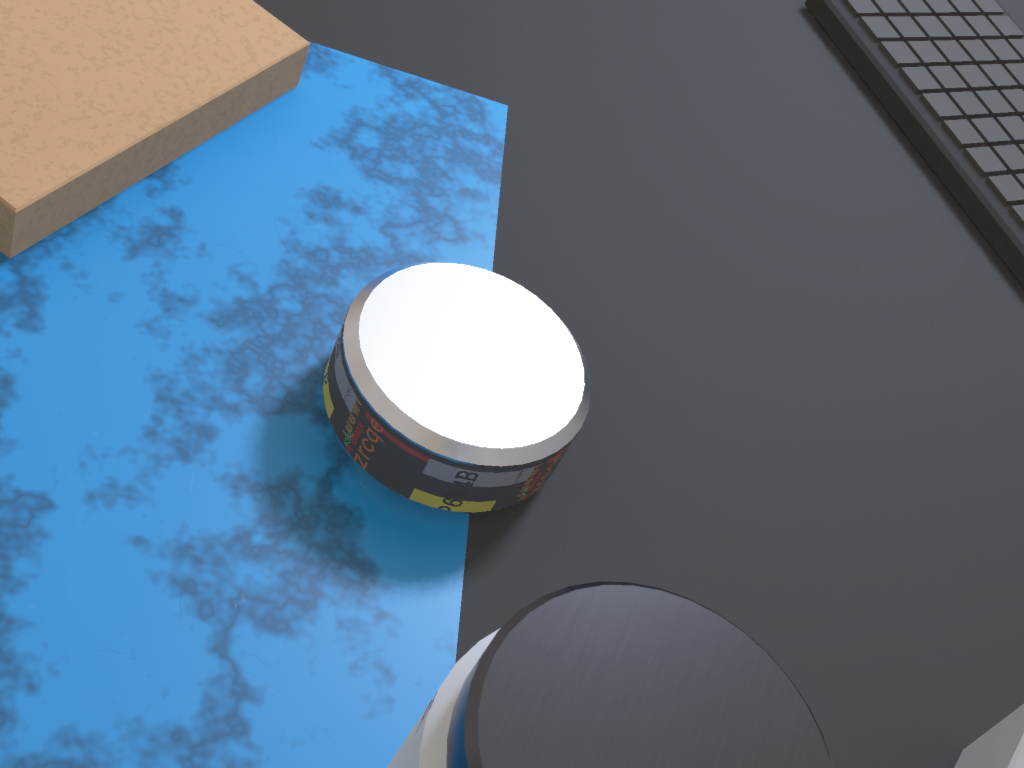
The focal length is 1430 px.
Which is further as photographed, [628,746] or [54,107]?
[54,107]

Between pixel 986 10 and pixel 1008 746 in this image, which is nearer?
pixel 1008 746

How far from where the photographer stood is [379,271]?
0.52 metres

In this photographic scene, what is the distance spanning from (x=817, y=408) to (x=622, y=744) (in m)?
0.31

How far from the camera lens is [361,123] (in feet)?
1.87

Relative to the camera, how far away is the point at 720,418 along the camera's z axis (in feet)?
1.76

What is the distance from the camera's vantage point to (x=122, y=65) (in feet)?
1.67

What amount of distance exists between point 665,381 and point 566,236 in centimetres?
7.5

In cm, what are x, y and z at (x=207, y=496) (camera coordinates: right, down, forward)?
(-9.3, 3.4, 43.8)

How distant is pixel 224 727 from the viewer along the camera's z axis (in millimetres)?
394

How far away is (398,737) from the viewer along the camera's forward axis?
41.0 centimetres

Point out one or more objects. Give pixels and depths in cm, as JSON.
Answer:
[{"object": "can", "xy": [455, 387], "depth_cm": 45.2}]

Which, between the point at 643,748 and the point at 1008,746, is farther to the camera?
the point at 1008,746

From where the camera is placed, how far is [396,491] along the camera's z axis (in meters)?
0.46

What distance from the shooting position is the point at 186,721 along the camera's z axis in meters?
0.39

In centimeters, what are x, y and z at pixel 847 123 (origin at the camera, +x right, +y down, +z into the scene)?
(16.2, -12.6, 69.4)

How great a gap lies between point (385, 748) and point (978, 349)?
33.8 centimetres

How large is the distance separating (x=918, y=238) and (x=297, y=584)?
0.36 metres
